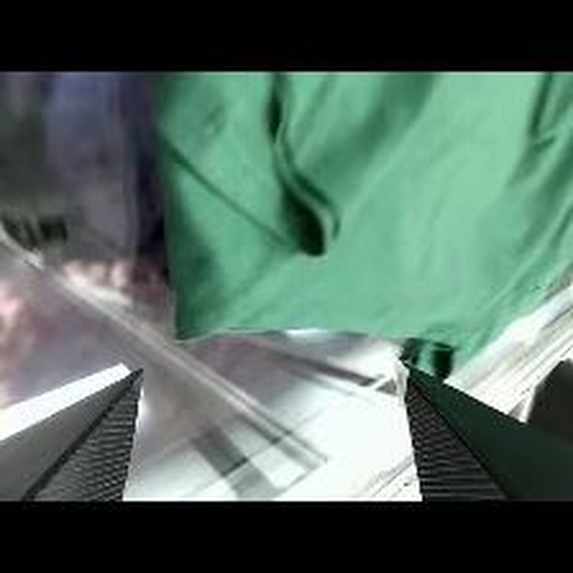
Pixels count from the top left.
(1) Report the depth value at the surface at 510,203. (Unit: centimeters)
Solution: 46 centimeters
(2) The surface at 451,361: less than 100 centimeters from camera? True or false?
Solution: True
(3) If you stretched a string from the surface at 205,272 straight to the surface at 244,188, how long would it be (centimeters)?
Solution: 5 centimeters
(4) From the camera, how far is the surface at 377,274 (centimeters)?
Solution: 38 centimeters
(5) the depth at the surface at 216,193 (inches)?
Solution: 11 inches
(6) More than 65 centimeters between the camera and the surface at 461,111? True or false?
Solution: False
